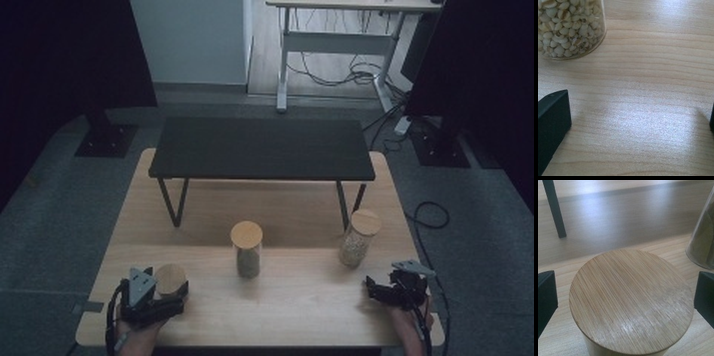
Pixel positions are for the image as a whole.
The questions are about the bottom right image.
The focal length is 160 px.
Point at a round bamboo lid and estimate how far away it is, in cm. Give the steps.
Position in the image: (631, 301)
Edge pixels: (569, 302), (693, 302)
Size in the image = 693 − 569 = 124 px
True size ≈ 6.6 cm
Depth = focal length × true size ÷ size in the image = 160 × 6.6 ÷ 124 = 8.5 cm
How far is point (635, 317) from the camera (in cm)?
7.9
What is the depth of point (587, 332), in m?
0.073
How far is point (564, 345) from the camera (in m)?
0.151
